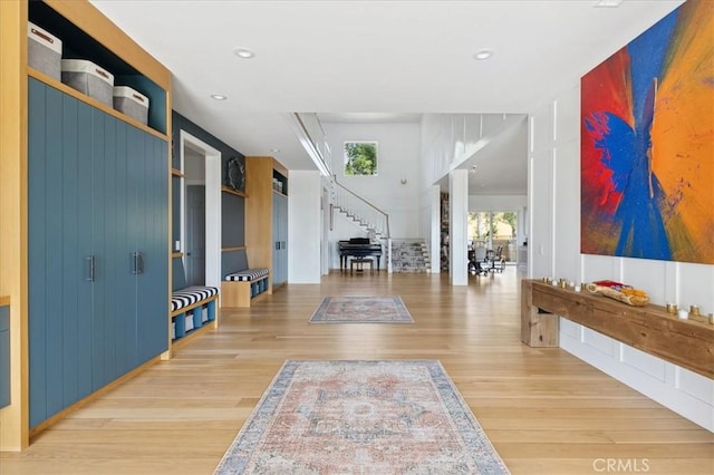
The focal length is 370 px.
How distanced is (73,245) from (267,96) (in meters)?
2.45

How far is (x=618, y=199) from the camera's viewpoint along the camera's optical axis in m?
2.88

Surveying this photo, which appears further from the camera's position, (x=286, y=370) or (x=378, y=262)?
(x=378, y=262)

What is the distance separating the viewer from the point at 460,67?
10.8 feet

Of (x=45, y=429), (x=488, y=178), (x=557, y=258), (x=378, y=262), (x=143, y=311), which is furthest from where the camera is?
(x=378, y=262)

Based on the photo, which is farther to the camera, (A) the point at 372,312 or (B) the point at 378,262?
(B) the point at 378,262

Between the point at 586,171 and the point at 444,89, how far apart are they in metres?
1.57

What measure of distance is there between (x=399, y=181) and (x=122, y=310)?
1197cm

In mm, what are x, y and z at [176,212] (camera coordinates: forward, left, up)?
(4617, 2277, 317)

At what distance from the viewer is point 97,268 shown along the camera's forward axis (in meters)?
2.54

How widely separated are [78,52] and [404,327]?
13.9 ft

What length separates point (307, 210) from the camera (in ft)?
28.6

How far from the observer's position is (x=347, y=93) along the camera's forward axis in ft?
12.8

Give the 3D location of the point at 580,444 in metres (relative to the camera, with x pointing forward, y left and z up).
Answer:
(2.06, -1.26, -1.17)

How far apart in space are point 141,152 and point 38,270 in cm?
134

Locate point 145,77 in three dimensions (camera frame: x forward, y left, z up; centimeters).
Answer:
(324, 188, 142)

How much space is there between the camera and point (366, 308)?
19.2 ft

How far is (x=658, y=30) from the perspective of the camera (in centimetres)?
252

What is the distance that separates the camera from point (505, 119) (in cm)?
536

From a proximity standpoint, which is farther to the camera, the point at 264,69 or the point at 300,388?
the point at 264,69

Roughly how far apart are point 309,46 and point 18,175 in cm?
210

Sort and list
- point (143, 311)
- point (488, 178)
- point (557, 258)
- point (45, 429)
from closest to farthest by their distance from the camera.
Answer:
point (45, 429) → point (143, 311) → point (557, 258) → point (488, 178)

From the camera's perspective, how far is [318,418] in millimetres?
2328
